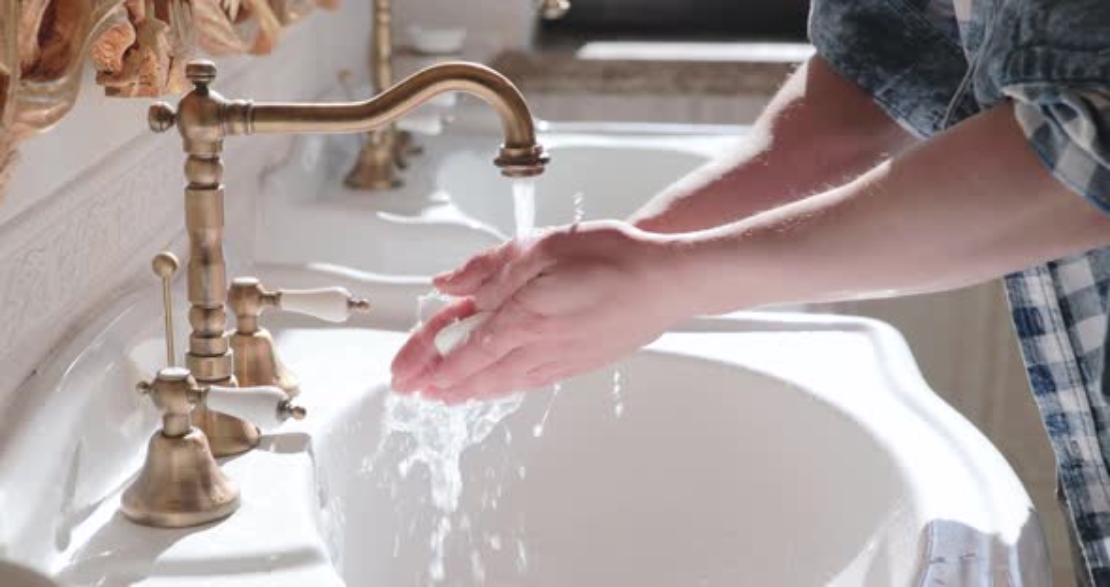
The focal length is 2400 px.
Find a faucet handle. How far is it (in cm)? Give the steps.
Location: (292, 301)
Edges: (228, 298), (369, 307)
Span in pixels = √((369 − 228)² + (307 − 298)²) = 141 px
True span ≈ 9.1 cm
Depth = focal length × true span ÷ span in pixels = 2400 × 9.1 ÷ 141 = 154.9 cm
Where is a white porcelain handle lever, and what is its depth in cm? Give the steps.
Location: (254, 405)
Edges: (206, 396), (305, 412)
Span in pixels = √((305 − 206)² + (412 − 396)²) = 100 px
True span ≈ 5.9 cm
Depth = focal length × true span ÷ span in pixels = 2400 × 5.9 ÷ 100 = 141.6 cm
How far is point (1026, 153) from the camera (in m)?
1.26
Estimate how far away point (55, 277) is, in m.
1.48
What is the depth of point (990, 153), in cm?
126.8
